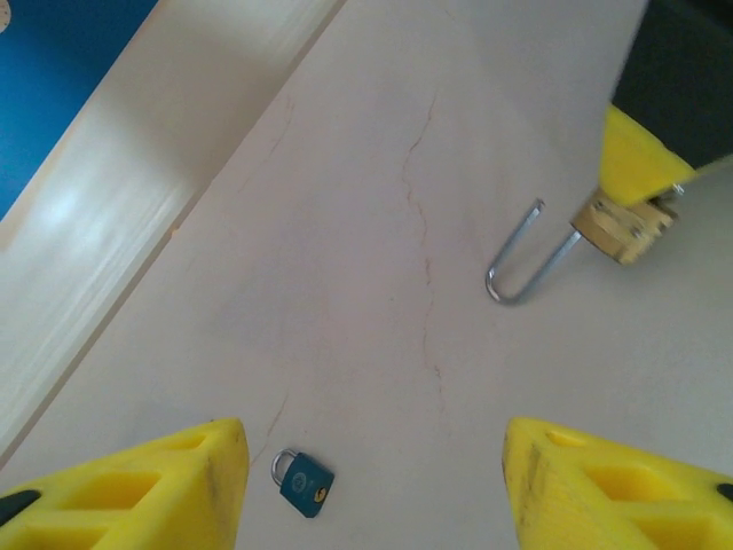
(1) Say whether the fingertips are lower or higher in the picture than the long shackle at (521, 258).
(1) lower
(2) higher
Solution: (1) lower
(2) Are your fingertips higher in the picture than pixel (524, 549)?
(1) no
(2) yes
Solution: (2) yes
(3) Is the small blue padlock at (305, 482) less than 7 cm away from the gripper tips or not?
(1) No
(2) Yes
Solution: (1) No
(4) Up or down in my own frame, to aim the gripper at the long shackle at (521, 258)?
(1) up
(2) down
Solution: (2) down
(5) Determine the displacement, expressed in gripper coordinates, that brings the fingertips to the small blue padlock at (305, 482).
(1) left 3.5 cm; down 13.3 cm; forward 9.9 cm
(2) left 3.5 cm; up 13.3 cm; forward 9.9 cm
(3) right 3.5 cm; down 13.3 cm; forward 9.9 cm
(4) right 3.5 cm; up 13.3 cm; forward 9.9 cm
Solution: (1) left 3.5 cm; down 13.3 cm; forward 9.9 cm
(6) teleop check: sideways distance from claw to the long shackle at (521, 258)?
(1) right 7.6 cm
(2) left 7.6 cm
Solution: (1) right 7.6 cm
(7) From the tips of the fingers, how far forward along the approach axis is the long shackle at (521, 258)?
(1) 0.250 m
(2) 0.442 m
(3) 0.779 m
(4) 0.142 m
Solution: (4) 0.142 m
